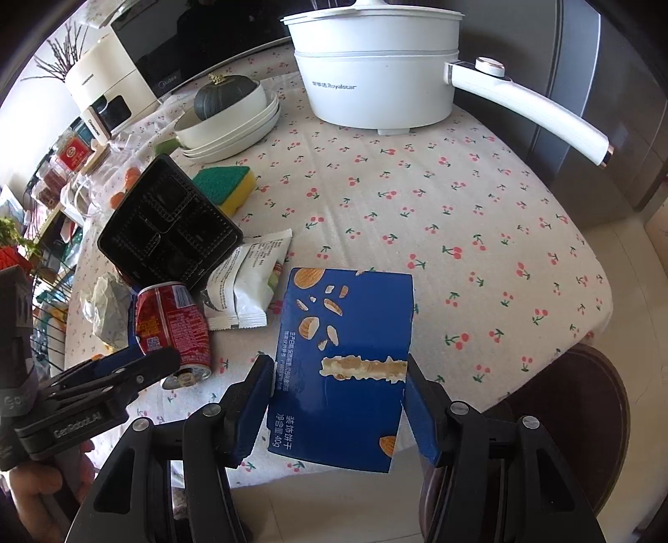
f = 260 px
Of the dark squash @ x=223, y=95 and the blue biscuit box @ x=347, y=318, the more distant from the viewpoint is the dark squash.
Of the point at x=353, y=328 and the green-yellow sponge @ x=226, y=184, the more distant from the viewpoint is the green-yellow sponge @ x=226, y=184.
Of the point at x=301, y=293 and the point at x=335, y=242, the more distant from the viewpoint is the point at x=335, y=242.
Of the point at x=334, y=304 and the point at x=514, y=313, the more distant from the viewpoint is the point at x=514, y=313.
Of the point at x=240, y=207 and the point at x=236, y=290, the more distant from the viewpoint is the point at x=240, y=207.
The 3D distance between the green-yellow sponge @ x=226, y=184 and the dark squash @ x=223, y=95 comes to 0.161 m.
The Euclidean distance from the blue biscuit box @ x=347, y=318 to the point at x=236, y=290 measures 0.120 m.
